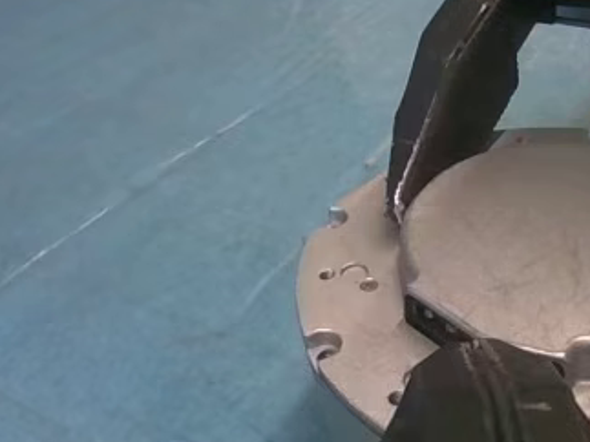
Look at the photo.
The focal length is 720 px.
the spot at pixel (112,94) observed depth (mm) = 326
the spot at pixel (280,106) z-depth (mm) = 287
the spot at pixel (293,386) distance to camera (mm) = 168
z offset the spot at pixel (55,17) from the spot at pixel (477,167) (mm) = 281
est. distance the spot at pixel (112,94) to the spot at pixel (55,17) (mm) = 117
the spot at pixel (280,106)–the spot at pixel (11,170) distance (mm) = 104
